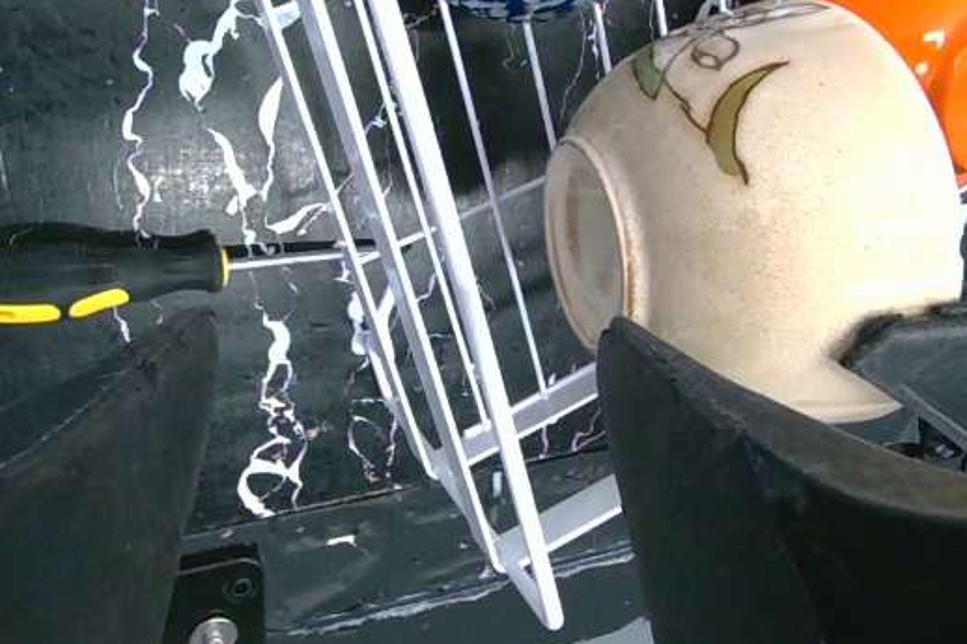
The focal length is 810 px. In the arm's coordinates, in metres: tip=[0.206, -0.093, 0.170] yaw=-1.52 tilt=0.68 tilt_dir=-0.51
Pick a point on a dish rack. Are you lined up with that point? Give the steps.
Dish rack: at (587, 510)
Spot straight below the gripper: (236, 150)
Offset right in the image ≈ 0.082 m
Offset up in the image ≈ -0.100 m
Image right, in the arm's axes = (cos(yaw), sin(yaw)) = (cos(-1.52), sin(-1.52)) = (0.051, -0.999)
Image up, in the arm's axes = (-sin(yaw), cos(yaw)) = (0.999, 0.051)
Move = offset right × image right + offset up × image up = 0.082 × (0.051, -0.999) + (-0.100) × (0.999, 0.051) = (-0.096, -0.087) m
Target = tip + move = (0.206, -0.093) + (-0.096, -0.087) = (0.110, -0.180) m
Distance to move = √((-0.096)² + (-0.087)²) = 0.130 m
Lined up (within 0.02 m)? 0.130 ≥ 0.02, so no
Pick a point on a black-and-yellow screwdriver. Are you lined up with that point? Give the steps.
Black-and-yellow screwdriver: at (43, 280)
Spot straight below the gripper: (236, 150)
Offset right in the image ≈ -0.067 m
Offset up in the image ≈ -0.032 m
Image right, in the arm's axes = (cos(yaw), sin(yaw)) = (cos(-1.52), sin(-1.52)) = (0.051, -0.999)
Image up, in the arm's axes = (-sin(yaw), cos(yaw)) = (0.999, 0.051)
Move = offset right × image right + offset up × image up = -0.067 × (0.051, -0.999) + (-0.032) × (0.999, 0.051) = (-0.035, 0.065) m
Target = tip + move = (0.206, -0.093) + (-0.035, 0.065) = (0.171, -0.028) m
Distance to move = √((-0.035)² + 0.065²) = 0.074 m
Lined up (within 0.02 m)? 0.074 ≥ 0.02, so no
